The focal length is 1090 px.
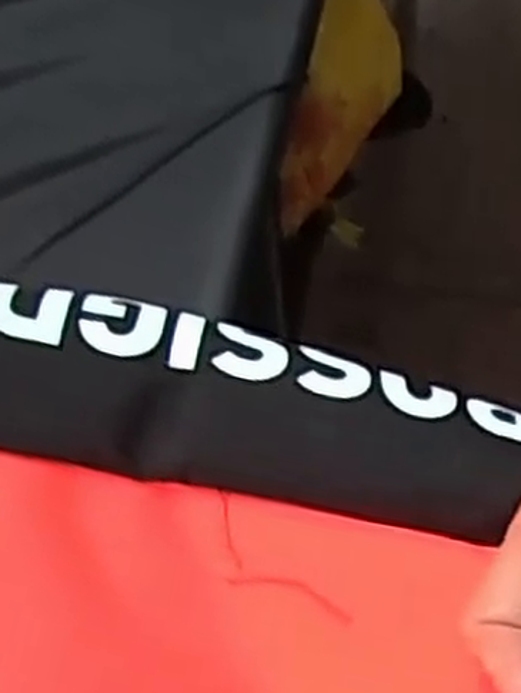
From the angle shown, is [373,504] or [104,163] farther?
[104,163]

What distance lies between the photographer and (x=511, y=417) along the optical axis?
1.167ft

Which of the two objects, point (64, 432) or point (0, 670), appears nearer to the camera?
point (0, 670)

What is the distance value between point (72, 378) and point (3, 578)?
0.214 feet

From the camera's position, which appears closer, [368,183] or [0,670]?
[0,670]

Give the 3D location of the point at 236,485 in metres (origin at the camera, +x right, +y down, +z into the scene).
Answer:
(-0.007, 0.044, 0.338)

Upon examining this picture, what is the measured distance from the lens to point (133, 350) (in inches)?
13.68

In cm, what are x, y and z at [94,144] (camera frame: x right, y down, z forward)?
(-6.5, -7.9, 44.3)

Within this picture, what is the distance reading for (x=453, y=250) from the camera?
1341 mm

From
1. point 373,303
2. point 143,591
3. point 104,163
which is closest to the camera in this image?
point 143,591

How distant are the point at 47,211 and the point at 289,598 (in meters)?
0.19

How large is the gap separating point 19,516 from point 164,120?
0.18 metres

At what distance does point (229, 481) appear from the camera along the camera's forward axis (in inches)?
13.31

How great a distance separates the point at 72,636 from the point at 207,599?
0.133 ft

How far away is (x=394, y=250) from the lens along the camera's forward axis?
1.33 m

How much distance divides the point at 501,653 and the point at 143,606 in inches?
4.08

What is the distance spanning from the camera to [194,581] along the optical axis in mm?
323

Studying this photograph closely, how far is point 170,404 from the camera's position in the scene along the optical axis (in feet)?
1.12

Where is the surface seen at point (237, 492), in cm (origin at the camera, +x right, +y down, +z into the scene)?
(-0.7, 4.6, 33.8)

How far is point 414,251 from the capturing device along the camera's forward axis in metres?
1.33

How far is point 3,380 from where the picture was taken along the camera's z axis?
33.8 centimetres

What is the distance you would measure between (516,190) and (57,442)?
1151 millimetres

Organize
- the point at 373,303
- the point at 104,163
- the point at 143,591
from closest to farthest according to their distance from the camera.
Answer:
the point at 143,591, the point at 104,163, the point at 373,303
